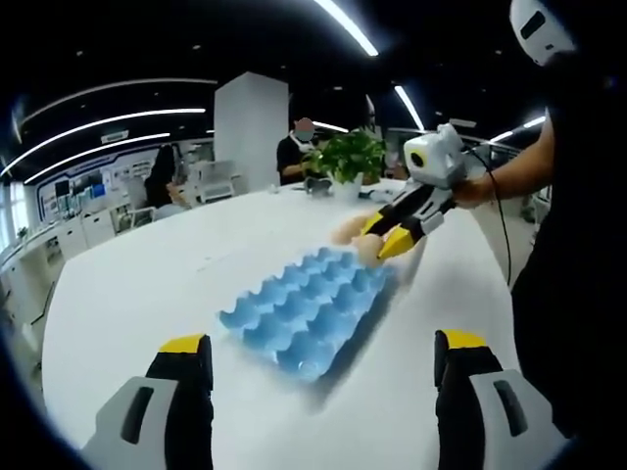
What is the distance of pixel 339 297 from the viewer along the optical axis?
0.845 ft

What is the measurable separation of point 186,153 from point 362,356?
6091mm

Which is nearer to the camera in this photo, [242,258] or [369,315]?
[369,315]

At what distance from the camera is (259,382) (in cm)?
16.6

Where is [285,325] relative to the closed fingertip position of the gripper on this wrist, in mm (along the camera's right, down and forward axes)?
(-35, 46, 91)

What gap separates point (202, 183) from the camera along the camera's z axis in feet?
7.823

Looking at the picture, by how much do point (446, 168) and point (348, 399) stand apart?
0.278m

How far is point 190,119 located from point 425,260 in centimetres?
619.8

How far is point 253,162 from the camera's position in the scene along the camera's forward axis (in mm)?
3101

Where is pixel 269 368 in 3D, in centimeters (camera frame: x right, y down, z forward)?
(-5.2, 13.7, 18.4)

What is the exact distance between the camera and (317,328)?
211 millimetres

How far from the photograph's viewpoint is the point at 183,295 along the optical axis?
289 mm

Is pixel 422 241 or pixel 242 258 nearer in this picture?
pixel 242 258

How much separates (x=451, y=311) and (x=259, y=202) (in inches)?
34.56

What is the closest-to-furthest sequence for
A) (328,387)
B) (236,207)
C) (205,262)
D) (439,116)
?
(328,387) → (205,262) → (236,207) → (439,116)

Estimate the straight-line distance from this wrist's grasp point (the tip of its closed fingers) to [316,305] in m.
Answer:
0.116

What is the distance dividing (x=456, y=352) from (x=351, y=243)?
1.093ft

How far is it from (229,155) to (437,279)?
3.747 m

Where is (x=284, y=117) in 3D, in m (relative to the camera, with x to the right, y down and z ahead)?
(-0.650, -2.266, 3.351)

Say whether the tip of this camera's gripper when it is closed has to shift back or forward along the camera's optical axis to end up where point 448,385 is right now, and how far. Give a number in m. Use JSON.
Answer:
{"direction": "back", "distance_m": 0.071}

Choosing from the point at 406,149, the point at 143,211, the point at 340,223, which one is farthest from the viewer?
the point at 143,211

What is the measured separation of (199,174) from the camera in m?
2.370

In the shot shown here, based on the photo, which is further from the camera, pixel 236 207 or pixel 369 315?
pixel 236 207

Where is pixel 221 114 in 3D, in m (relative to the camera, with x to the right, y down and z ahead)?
(-1.822, -2.329, 3.052)

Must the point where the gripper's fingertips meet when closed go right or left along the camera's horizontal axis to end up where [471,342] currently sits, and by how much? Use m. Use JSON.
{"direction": "right", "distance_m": 0.078}

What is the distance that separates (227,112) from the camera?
2957 millimetres

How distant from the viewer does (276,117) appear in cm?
323.1
